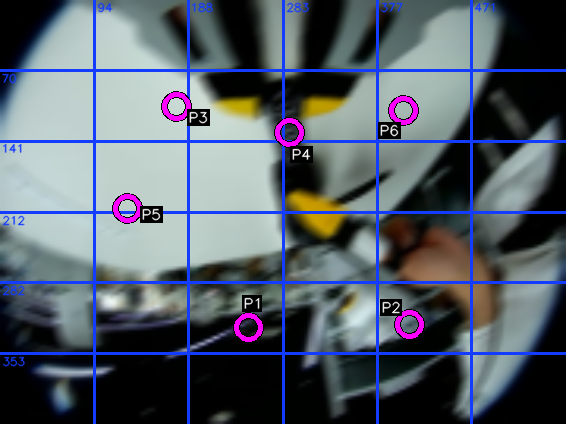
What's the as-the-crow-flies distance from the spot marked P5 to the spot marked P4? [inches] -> Straight-line distance, the spot marked P5 to the spot marked P4: 9.3 inches.
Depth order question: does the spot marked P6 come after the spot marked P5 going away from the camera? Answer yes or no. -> no
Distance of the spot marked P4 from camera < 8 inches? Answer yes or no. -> yes
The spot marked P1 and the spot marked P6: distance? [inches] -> As the crow flies, the spot marked P1 to the spot marked P6 is 245.5 inches.
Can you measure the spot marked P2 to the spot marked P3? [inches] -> A string stretched from the spot marked P2 to the spot marked P3 would measure 60.2 inches.
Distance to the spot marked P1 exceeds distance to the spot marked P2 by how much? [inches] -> Relative to the spot marked P2, the spot marked P1 is further back by 159.0 inches.
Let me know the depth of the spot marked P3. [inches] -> Measured from the camera, the spot marked P3 is 4.0 inches away.
